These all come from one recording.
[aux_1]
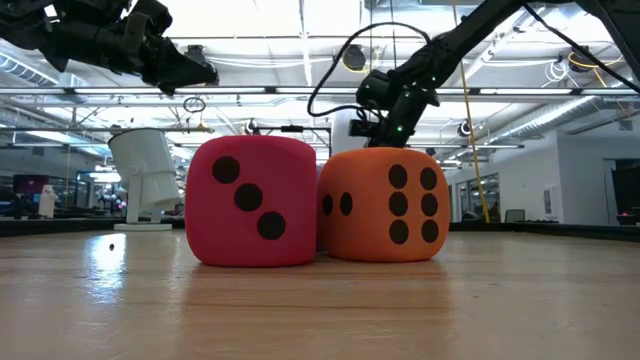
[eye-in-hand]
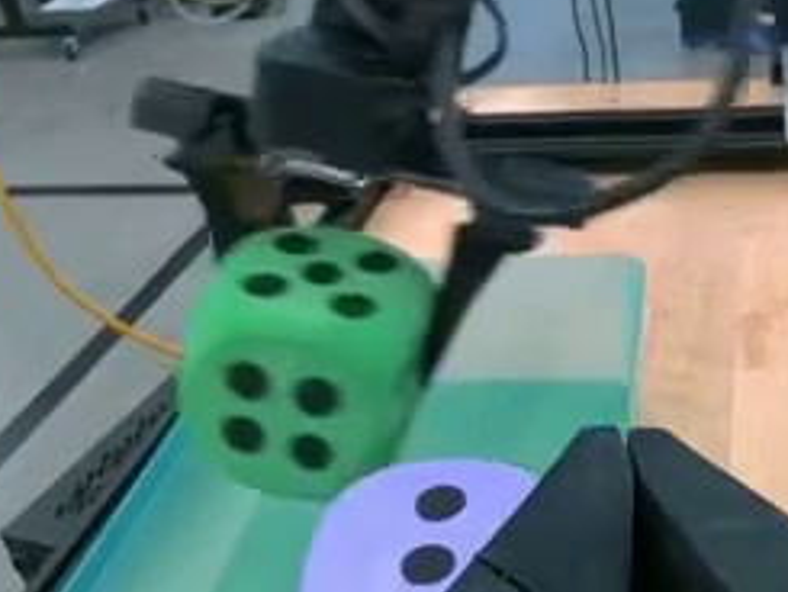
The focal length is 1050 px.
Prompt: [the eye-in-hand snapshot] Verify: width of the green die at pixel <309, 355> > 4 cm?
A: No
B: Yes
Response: B

